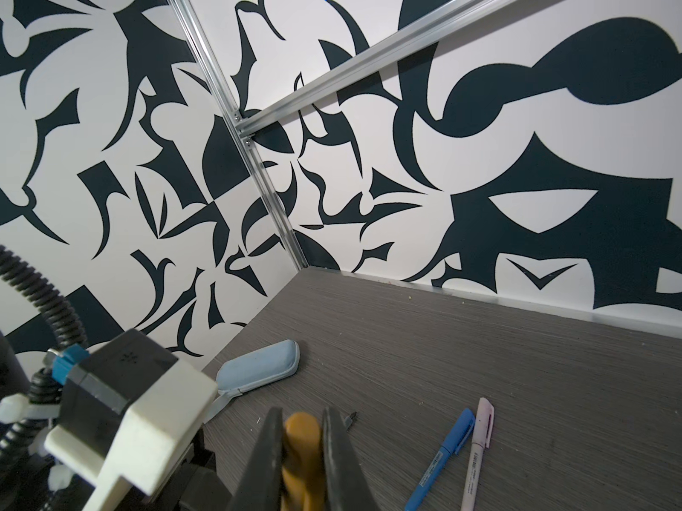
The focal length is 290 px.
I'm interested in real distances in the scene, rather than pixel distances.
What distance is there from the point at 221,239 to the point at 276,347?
342 millimetres

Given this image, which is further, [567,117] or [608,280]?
[608,280]

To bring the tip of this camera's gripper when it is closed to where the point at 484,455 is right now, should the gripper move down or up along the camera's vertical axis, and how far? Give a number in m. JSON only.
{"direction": "down", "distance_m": 0.161}

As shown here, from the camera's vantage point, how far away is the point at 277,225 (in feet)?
2.767

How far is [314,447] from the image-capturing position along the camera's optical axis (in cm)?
7.3

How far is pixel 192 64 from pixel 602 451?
0.915 m

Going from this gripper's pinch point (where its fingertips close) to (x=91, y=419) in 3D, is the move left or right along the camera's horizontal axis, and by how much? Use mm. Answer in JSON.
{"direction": "left", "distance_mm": 66}

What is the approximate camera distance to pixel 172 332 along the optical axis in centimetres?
65.9

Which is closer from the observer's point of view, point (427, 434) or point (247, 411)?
point (427, 434)

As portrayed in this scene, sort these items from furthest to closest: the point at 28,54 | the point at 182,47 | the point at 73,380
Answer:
the point at 182,47, the point at 28,54, the point at 73,380

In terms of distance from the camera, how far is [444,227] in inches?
21.52

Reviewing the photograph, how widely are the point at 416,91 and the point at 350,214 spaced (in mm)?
279

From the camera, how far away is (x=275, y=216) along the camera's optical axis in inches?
32.64

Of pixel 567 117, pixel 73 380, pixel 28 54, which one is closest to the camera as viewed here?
pixel 73 380

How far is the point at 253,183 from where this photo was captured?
0.790 metres

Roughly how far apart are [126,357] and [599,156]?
0.492 m

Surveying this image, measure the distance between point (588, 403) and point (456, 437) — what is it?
0.147 metres

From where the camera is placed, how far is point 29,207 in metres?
0.447

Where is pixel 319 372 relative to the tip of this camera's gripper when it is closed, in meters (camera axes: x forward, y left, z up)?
(0.423, 0.030, -0.147)

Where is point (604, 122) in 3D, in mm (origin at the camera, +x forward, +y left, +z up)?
(360, -288, 138)

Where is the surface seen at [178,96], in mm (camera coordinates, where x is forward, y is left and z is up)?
(621, 377, 344)

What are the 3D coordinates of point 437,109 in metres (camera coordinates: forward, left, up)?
(0.444, -0.138, 0.200)

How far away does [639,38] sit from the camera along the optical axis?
313 mm

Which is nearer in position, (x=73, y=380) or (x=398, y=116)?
(x=73, y=380)

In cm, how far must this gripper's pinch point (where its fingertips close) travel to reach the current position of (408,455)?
34.1

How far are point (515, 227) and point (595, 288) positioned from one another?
0.422ft

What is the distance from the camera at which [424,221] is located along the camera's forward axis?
563 mm
